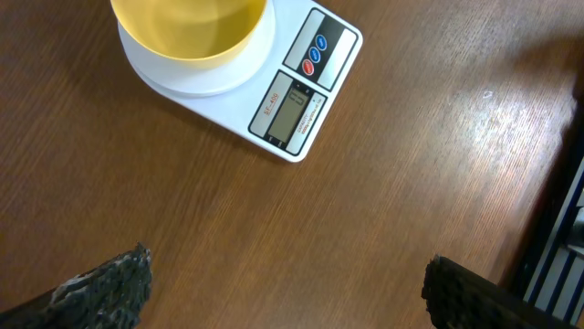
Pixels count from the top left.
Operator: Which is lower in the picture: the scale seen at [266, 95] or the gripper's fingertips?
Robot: the gripper's fingertips
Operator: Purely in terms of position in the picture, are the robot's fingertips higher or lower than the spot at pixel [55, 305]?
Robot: higher
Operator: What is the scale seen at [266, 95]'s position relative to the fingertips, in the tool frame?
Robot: left by 1.0 in / up by 0.3 in / forward by 8.5 in
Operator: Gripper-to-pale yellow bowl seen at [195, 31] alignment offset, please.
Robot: left by 3.4 in / up by 2.5 in
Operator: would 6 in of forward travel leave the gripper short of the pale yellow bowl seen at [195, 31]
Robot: yep
